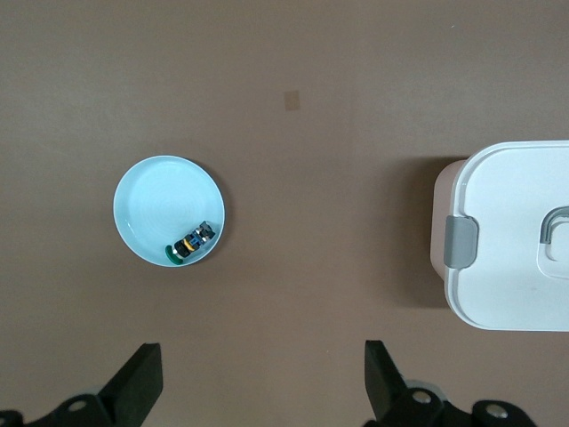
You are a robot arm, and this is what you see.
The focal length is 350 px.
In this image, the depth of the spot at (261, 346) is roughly 61.8 cm.
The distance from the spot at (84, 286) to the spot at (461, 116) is 70.1 cm.
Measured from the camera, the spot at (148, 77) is 54.7 cm away.
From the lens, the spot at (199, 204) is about 57.6 cm away.
